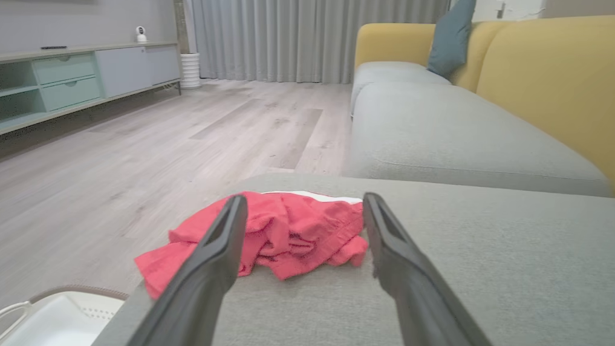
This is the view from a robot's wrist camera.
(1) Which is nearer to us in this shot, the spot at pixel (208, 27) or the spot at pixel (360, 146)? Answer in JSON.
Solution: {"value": "spot at pixel (360, 146)"}
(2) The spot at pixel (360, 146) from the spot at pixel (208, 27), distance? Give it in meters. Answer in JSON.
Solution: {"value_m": 3.69}
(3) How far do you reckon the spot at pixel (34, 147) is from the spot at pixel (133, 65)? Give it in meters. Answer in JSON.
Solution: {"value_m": 0.96}
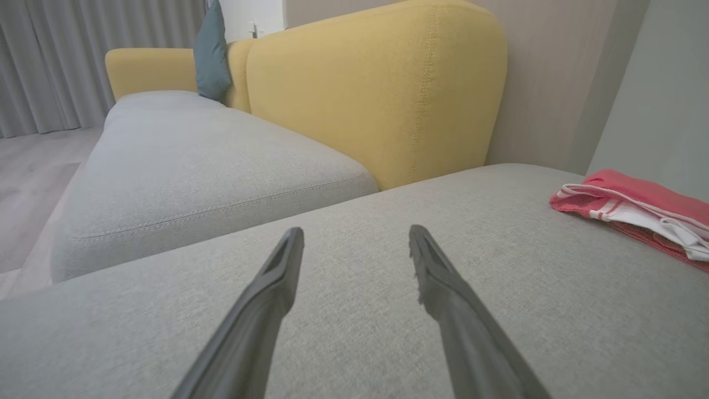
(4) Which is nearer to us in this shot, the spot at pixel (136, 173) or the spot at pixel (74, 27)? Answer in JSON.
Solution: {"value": "spot at pixel (136, 173)"}
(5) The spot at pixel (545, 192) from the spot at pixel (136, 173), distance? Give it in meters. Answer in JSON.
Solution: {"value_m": 0.66}
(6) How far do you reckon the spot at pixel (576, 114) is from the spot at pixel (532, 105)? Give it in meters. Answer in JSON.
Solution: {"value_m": 0.09}
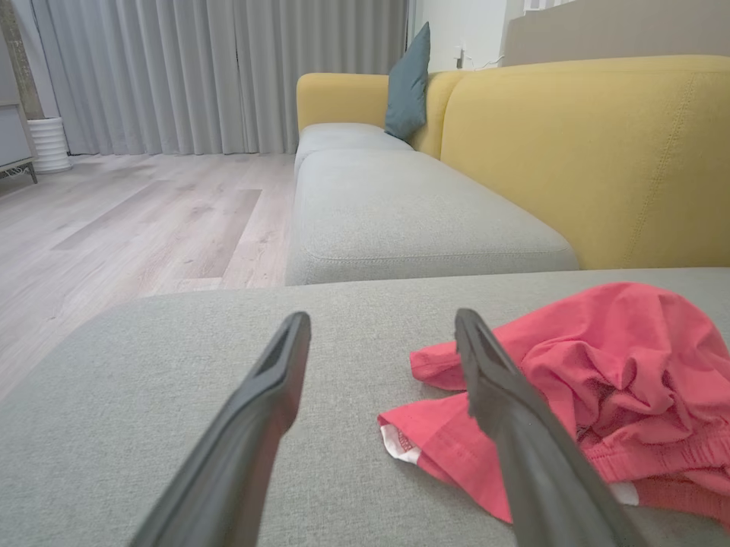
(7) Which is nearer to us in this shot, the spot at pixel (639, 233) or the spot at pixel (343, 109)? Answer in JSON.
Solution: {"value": "spot at pixel (639, 233)"}
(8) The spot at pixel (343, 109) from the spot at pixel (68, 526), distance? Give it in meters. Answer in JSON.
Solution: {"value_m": 2.79}
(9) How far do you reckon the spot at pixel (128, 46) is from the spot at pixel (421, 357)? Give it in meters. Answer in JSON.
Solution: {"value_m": 3.98}
